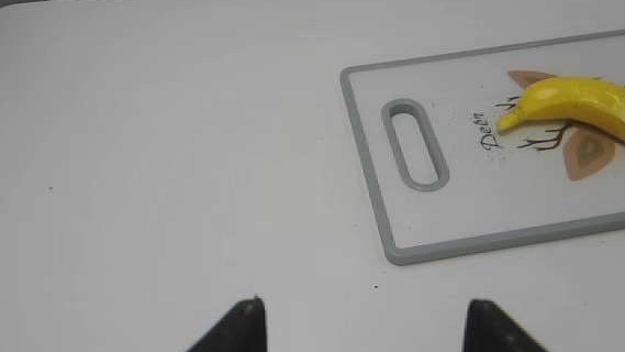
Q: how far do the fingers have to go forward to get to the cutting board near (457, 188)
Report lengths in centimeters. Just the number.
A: 30.6
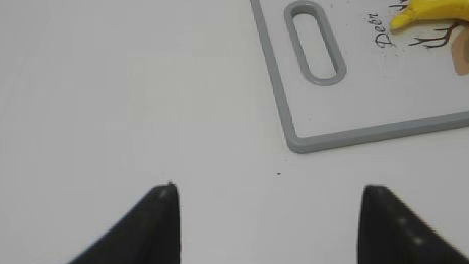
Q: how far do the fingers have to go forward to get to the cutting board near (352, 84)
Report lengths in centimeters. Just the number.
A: 30.6
